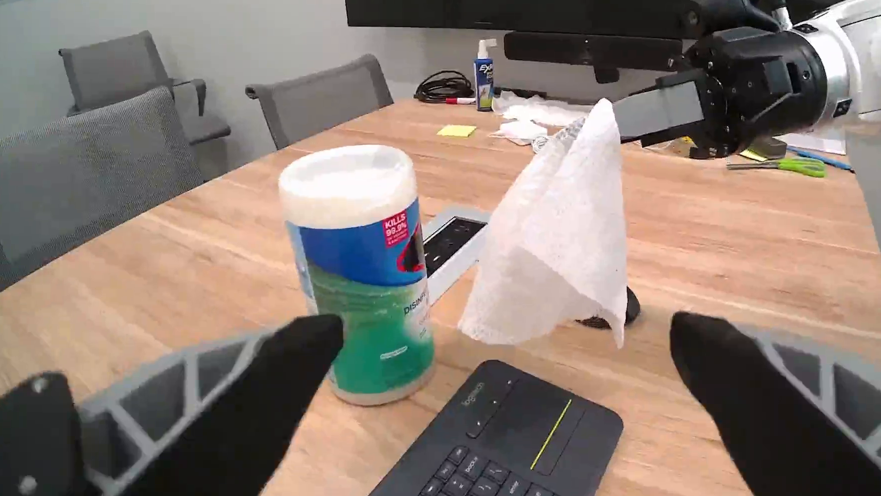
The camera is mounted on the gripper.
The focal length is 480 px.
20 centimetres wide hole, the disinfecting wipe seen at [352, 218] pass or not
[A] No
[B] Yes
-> [B] Yes
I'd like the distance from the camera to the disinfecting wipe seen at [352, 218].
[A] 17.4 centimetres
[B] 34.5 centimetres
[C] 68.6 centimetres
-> [B] 34.5 centimetres
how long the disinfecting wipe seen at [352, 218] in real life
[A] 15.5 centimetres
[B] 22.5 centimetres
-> [B] 22.5 centimetres
